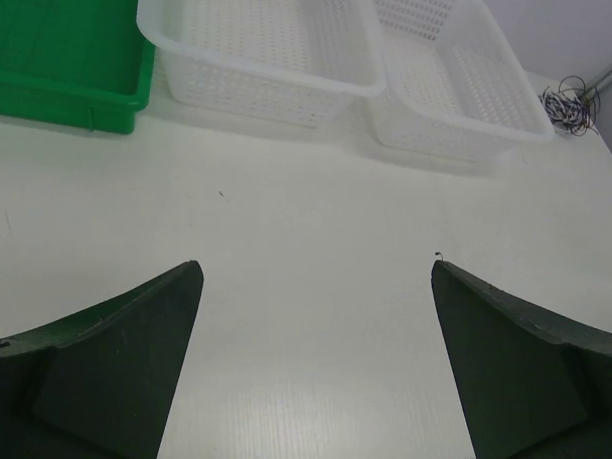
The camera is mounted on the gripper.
What's the remaining forward stroke to the green tray located at (73, 58)?
(A) 19.1 cm
(B) 57.7 cm
(C) 33.1 cm
(D) 100.3 cm
C
Is the target, the green tray located at (73, 58), left or right of where the fingers are?
(A) right
(B) left
B
